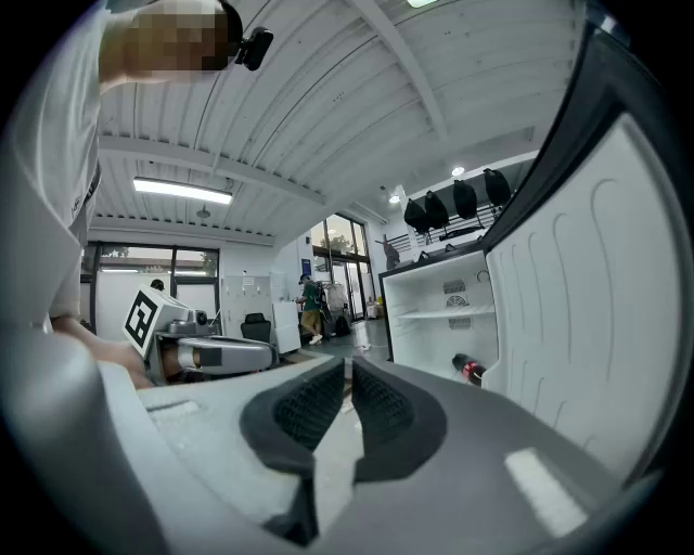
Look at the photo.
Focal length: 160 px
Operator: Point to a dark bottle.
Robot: (468, 369)
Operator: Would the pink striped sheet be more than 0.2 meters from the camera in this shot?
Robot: Pink striped sheet not found
